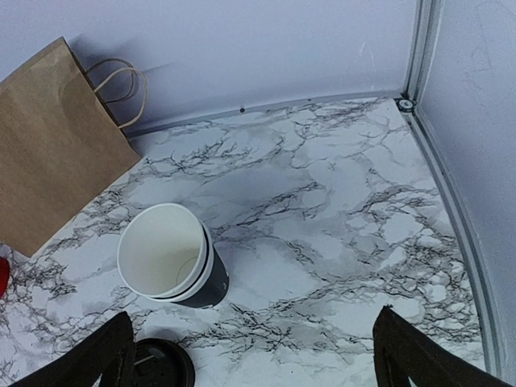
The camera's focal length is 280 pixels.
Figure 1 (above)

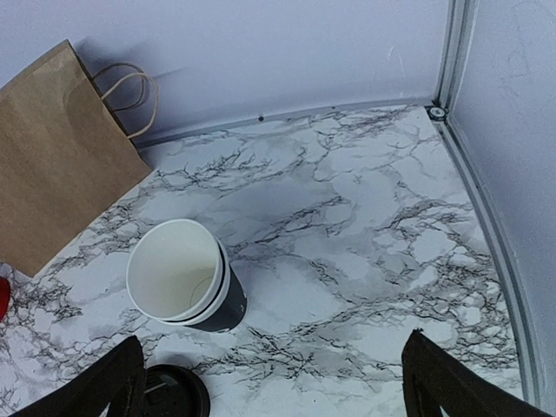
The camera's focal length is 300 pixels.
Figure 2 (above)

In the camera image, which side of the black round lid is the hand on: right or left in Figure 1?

right

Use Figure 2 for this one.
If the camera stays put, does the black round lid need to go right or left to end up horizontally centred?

right

